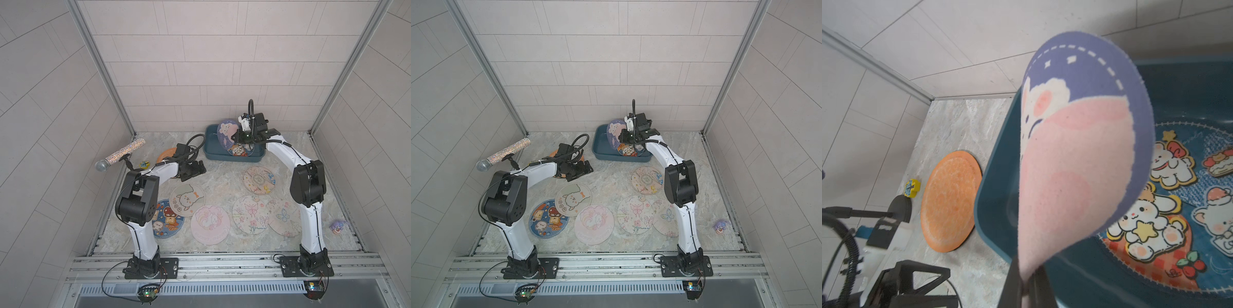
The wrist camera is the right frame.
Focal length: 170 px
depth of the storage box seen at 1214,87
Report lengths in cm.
Around 17.3 centimeters.

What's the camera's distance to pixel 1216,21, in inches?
Approximately 6.7 inches.

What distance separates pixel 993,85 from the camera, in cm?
Depth: 42.5 centimeters.

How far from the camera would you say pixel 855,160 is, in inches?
Somewhere near 20.9 inches.

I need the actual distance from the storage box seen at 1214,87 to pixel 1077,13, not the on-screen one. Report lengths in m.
Estimated: 0.162 meters.

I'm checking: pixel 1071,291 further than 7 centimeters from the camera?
yes

